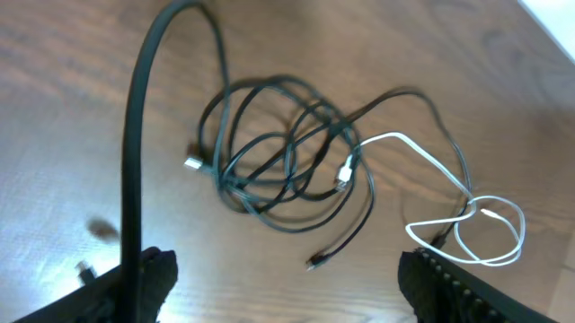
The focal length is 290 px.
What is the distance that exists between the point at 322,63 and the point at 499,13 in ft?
1.105

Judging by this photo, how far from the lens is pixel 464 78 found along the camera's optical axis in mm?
425

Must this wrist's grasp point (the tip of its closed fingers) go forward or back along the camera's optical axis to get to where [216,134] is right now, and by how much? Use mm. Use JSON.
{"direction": "forward", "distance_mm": 175}

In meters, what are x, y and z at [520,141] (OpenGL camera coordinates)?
(0.421, 0.038, -0.527)

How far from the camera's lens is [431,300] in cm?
8.4

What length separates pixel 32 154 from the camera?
21.1cm

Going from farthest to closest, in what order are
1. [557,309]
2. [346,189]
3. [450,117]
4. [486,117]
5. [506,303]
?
[557,309], [486,117], [450,117], [346,189], [506,303]

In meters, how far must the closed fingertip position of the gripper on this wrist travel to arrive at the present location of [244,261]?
0.225

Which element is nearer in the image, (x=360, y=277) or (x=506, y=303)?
(x=506, y=303)

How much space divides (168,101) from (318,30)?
16.7 centimetres

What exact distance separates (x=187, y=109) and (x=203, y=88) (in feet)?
0.079

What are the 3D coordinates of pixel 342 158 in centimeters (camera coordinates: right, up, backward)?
(6.2, 0.4, -34.3)

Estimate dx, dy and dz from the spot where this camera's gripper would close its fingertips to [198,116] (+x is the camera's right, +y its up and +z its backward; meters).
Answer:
(-0.081, 0.075, -0.165)

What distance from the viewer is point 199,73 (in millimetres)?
255

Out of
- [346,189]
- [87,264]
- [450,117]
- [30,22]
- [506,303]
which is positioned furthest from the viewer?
[450,117]

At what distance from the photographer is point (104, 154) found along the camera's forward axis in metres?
0.232

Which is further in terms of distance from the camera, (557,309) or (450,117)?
(557,309)

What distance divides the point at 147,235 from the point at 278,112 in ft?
0.548

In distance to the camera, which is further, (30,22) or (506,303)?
(30,22)

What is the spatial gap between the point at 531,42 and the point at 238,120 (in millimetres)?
535

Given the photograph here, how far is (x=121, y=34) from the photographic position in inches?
8.82

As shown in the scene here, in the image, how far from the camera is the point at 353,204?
362 mm

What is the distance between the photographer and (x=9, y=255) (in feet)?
0.701

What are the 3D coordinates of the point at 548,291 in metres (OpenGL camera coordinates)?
(0.619, -0.309, -0.691)

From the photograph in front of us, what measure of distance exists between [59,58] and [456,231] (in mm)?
548

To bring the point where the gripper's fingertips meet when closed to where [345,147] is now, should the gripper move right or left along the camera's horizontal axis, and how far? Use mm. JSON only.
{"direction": "right", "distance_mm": 66}

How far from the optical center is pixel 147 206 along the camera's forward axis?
0.253 metres
